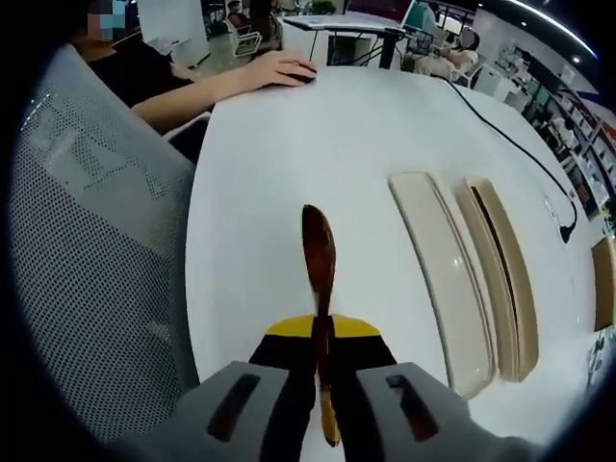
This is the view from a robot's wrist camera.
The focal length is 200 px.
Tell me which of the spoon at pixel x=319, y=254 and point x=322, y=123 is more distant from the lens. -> point x=322, y=123
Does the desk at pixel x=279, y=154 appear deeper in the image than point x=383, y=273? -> yes
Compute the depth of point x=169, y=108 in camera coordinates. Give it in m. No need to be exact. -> roughly 0.25 m
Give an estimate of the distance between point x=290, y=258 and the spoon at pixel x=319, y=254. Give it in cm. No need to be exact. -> roughly 3 cm
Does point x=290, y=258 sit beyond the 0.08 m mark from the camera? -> yes
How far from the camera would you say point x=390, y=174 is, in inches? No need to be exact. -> roughly 8 in
